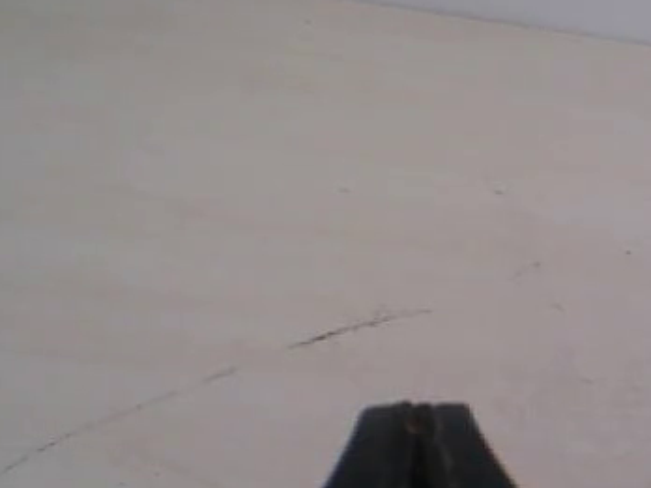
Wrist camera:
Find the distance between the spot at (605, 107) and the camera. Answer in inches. It's roughly 22.7 in from the lens.
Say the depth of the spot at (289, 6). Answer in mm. The camera is 634 mm from the spot at (289, 6).
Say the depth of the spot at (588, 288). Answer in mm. Its depth is about 425 mm.
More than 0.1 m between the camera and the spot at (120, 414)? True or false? True.
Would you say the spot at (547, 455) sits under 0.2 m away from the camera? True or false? False.
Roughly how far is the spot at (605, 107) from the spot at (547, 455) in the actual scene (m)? About 0.302 m apart.
